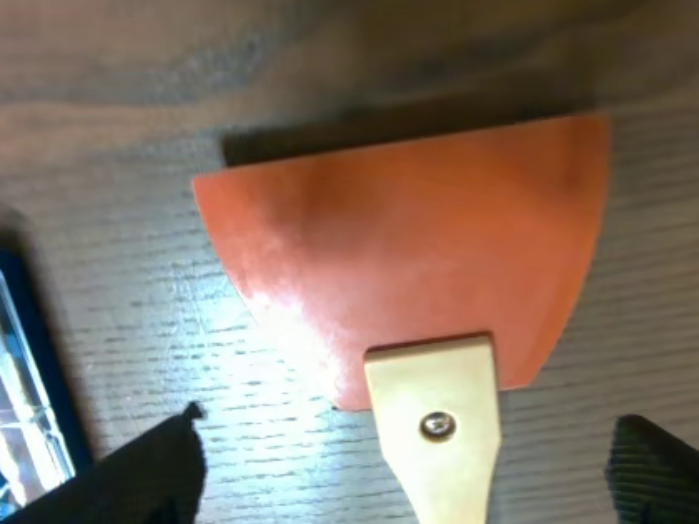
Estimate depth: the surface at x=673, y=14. 12.2 centimeters.
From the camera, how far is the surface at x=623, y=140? 13.3 centimeters.
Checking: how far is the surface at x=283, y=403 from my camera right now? 16.6 centimeters.
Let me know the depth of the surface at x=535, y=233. 12.7 centimeters.
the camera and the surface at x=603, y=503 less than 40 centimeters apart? Yes.
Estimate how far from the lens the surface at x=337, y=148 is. 13.9 centimeters.
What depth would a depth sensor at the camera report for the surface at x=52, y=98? 14.1 centimeters.
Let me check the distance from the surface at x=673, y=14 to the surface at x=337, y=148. 8.8 centimeters.
